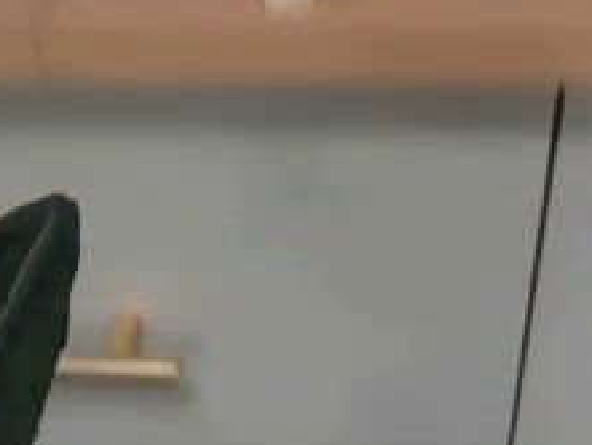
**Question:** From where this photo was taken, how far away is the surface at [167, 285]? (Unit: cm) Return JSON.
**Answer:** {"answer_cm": 36.7}

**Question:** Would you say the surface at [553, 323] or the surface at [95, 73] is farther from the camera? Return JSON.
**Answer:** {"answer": "surface at [553, 323]"}

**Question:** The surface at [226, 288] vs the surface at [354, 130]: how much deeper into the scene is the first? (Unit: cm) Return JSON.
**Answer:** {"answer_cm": 5.6}

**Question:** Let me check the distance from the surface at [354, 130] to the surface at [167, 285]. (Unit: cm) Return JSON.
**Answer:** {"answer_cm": 11.0}

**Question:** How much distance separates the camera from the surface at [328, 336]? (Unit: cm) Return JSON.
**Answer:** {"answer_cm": 38.8}

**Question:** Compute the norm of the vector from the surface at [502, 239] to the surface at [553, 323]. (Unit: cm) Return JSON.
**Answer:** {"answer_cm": 5.8}

